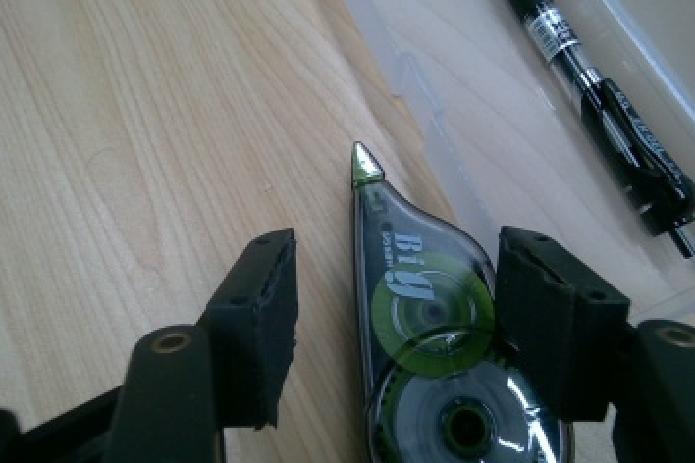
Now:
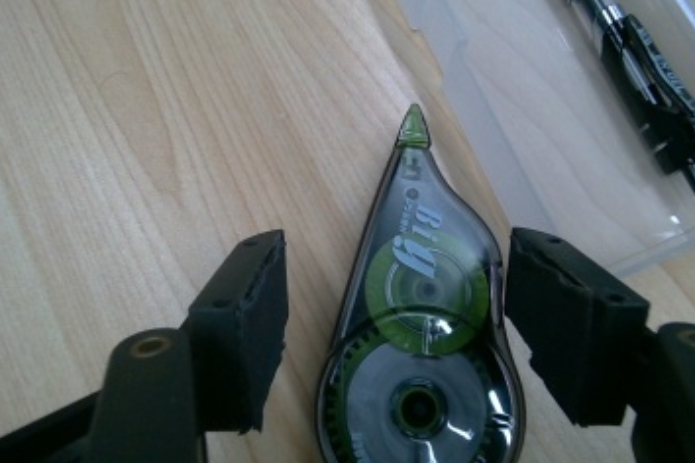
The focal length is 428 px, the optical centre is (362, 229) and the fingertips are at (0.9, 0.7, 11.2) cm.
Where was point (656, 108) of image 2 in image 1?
[639, 171]
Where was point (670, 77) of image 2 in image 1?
[649, 140]
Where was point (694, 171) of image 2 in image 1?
[680, 234]
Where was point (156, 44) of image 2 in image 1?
[143, 119]
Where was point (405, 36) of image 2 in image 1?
[387, 102]
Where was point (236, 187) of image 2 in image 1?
[219, 261]
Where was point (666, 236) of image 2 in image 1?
[660, 298]
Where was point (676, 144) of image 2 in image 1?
[660, 206]
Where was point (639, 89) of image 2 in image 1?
[620, 151]
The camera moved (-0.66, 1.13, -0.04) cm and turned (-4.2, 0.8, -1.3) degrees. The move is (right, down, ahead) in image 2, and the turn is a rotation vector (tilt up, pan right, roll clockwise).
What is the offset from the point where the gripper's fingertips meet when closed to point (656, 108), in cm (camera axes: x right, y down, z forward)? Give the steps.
In image 1: (639, 171)
Lens distortion: small
With the camera's turn undone = (639, 171) rotated by (4.2, -0.8, 1.3) degrees = (635, 146)
Shift in y = 146 - 108 = 38 px
Pixels from centre = 146 - 229 = -83 px
Depth = (focal length · move down - pixels from centre · move ahead) / shift = (428 · 1.13 - (-83) · (-0.04)) / 38 = (483.64 - 3.32) / 38 = 480.32 / 38 = 12.6 cm
Right of the camera = (x - centre x) · depth / focal length = (656 - 362) · 12.6 / 428 = 8.7 cm
Down from the camera = (y - centre y) · depth / focal length = (108 - 229) · 12.6 / 428 = -3.6 cm
Offset = (right, down, depth) - fingertips = (8.7, -3.6, 12.6) - (0.9, 0.7, 11.2) = (7.8, -4.3, 1.4) cm
Is that point where the fingertips would close? no
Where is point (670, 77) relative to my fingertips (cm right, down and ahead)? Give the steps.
In image 1: (649, 140)
Lens distortion: small
With the camera's turn undone = (649, 140) rotated by (4.2, -0.8, 1.3) degrees = (648, 114)
Shift in y = 114 - 77 = 37 px
Pixels from centre = 114 - 229 = -115 px
Depth = (focal length · move down - pixels from centre · move ahead) / shift = (428 · 1.13 - (-115) · (-0.04)) / 37 = (483.64 - 4.6) / 37 = 479.04 / 37 = 12.9 cm
Right of the camera = (x - centre x) · depth / focal length = (670 - 362) · 12.9 / 428 = 9.3 cm
Down from the camera = (y - centre y) · depth / focal length = (77 - 229) · 12.9 / 428 = -4.6 cm
Offset = (right, down, depth) - fingertips = (9.3, -4.6, 12.9) - (0.9, 0.7, 11.2) = (8.4, -5.3, 1.7) cm
Is that point where the fingertips would close? no
